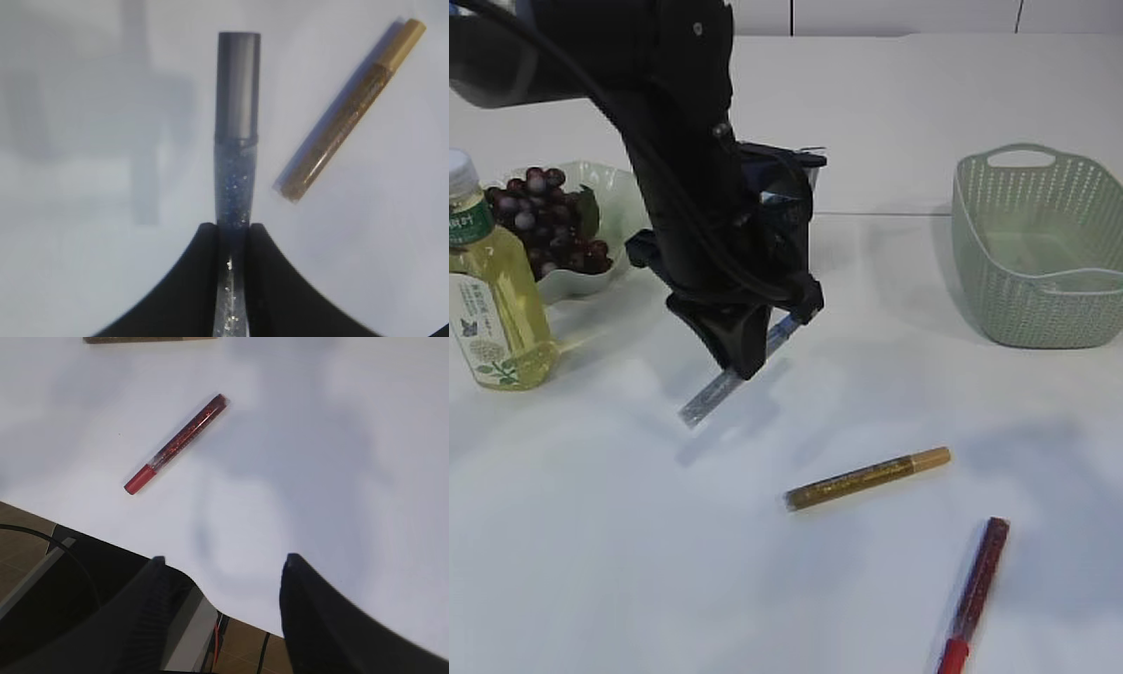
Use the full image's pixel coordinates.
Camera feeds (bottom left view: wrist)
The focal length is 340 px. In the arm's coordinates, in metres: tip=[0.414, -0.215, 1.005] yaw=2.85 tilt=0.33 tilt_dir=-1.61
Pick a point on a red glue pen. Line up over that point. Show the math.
Red glue pen: at (180, 443)
Going straight down, the gripper lands at: (236, 495)
Error right in the image ≈ -0.056 m
Error up in the image ≈ 0.051 m
Image right, in the arm's axes = (cos(yaw), sin(yaw)) = (cos(2.85), sin(2.85)) = (-0.958, 0.287)
Image up, in the arm's axes = (-sin(yaw), cos(yaw)) = (-0.287, -0.958)
Move = error right * image right + error up * image up = -0.056 * (-0.958, 0.287) + 0.051 * (-0.287, -0.958) = (0.039, -0.065) m
Target = tip + move = (0.414, -0.215) + (0.039, -0.065) = (0.453, -0.280) m
Length of the move = sqrt(0.039^2 + (-0.065)^2) = 0.076 m
Already lined up (within 0.02 m)? 0.076 >= 0.02, so no
